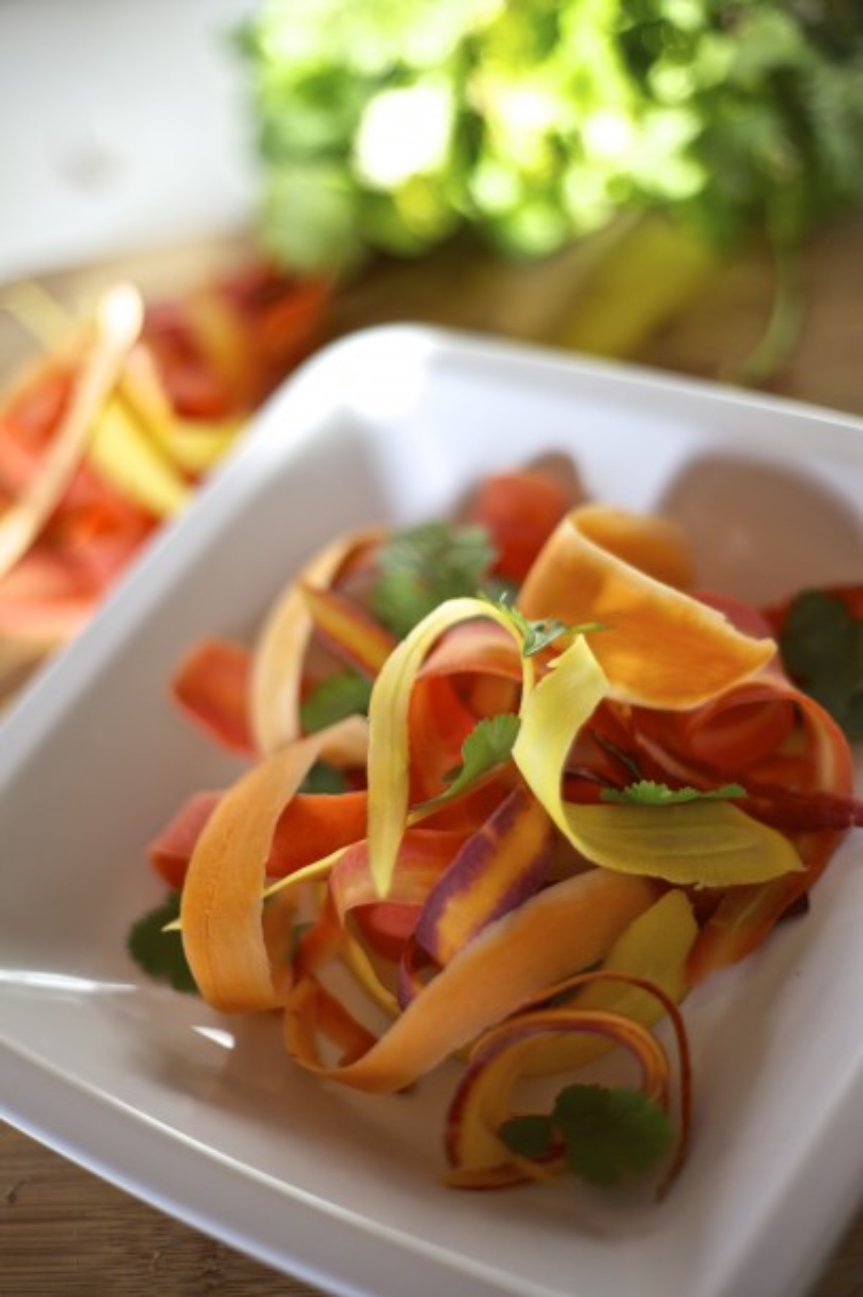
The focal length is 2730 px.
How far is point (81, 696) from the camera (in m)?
0.638
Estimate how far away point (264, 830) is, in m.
0.562
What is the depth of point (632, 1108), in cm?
53.1
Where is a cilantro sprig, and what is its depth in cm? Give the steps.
Location: (596, 1132)
Edge pixels: (500, 1132), (674, 1136)
Size in pixels = √((674 - 500)² + (1136 - 1132)²) = 174 px
Real size ≈ 3.4 cm
Distance = focal length · real size / size in pixels = 2730 · 3.4 / 174 = 53.3 cm
